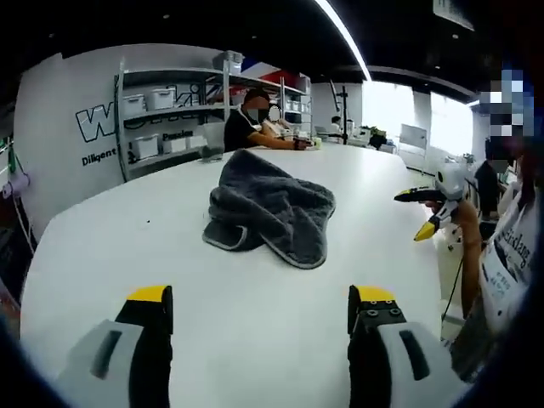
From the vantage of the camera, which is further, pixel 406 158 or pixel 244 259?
pixel 406 158

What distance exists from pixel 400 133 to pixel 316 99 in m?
2.953

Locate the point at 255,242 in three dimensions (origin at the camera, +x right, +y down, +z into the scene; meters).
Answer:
(-0.020, 0.063, 0.302)

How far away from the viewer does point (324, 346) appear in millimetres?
143

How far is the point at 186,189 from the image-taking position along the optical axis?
572 mm

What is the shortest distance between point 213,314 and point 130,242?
263 mm

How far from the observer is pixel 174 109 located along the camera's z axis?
165.8 centimetres

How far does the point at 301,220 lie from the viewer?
0.344 meters

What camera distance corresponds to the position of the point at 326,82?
4537 millimetres

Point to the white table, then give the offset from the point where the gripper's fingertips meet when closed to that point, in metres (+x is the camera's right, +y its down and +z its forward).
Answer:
[170, 246], offset (-0.182, 0.026, 0.176)

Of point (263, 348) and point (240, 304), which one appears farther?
point (240, 304)

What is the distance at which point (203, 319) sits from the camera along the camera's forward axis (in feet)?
0.573

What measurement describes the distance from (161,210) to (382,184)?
76.9cm

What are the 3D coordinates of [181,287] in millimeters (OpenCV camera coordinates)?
(-122, 117, 216)

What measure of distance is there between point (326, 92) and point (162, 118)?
495.2 centimetres

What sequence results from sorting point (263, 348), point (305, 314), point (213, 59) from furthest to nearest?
point (213, 59) > point (305, 314) > point (263, 348)

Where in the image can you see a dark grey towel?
[267,208]

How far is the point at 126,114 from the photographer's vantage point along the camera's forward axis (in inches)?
50.57

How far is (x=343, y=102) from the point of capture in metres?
1.777
